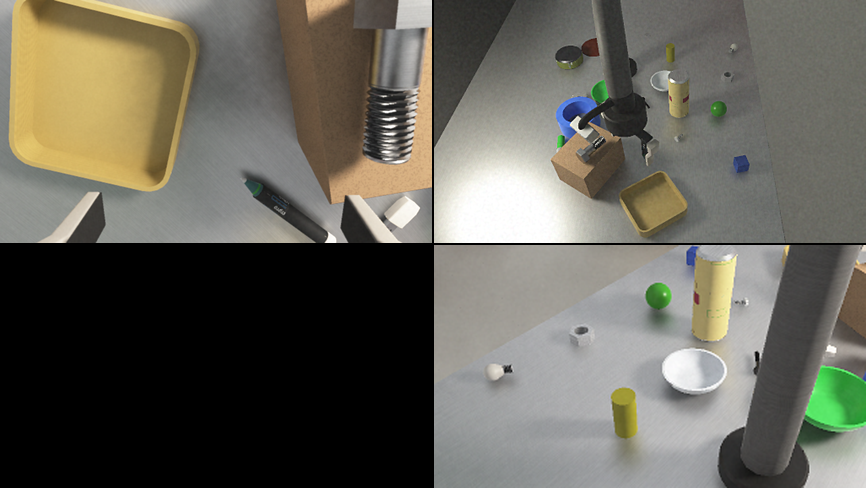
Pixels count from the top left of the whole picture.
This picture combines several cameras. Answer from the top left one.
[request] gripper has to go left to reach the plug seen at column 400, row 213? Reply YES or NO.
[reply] NO
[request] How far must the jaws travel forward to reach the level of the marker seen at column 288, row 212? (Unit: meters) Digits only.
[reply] 0.10
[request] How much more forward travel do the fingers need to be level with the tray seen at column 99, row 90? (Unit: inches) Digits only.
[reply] 4
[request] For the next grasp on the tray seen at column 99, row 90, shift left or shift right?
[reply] left
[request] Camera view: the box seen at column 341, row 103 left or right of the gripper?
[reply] right
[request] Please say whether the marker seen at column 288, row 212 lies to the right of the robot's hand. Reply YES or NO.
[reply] YES
